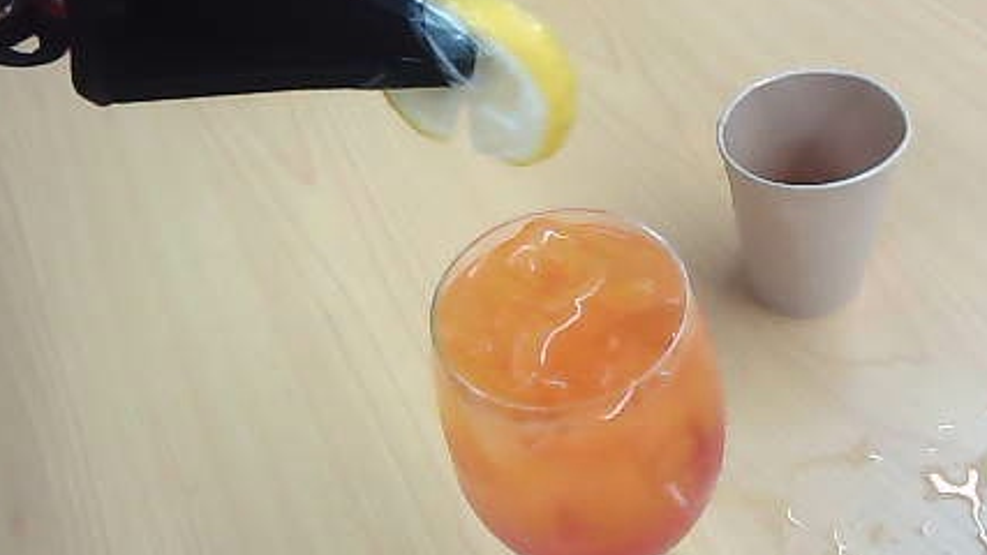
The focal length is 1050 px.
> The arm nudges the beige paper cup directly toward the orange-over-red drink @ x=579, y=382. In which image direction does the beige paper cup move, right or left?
Left
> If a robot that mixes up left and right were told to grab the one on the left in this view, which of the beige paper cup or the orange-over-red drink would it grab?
The beige paper cup
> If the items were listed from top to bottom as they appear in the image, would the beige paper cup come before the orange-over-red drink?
Yes
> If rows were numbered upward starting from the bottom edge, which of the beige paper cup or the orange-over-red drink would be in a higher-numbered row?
The beige paper cup
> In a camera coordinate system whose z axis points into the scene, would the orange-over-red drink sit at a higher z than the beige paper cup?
No
